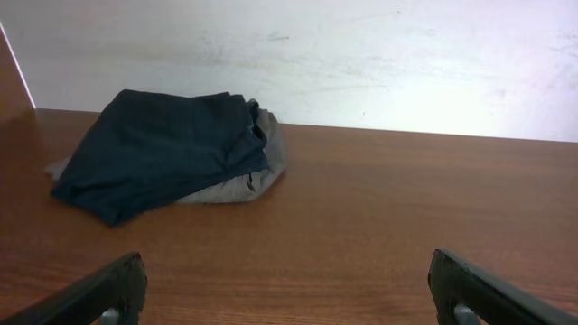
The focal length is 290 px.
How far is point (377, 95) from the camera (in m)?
0.595
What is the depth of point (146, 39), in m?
0.556
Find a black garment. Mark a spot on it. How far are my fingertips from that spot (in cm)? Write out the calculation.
Where the fingertips would meet: at (287, 266), depth ≈ 9.5 cm
Black garment: at (167, 144), depth ≈ 39.2 cm
Forward = object depth - fingertip depth = 39.2 - 9.5 = 29.7 cm
Right of the fingertips ≈ -16.4 cm
Down from the fingertips ≈ -5.8 cm
Straight-line distance = √(forward² + right² + down²) = √(29.7² + (-16.4)² + (-5.8)²) = 34.4 cm
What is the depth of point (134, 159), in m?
0.369
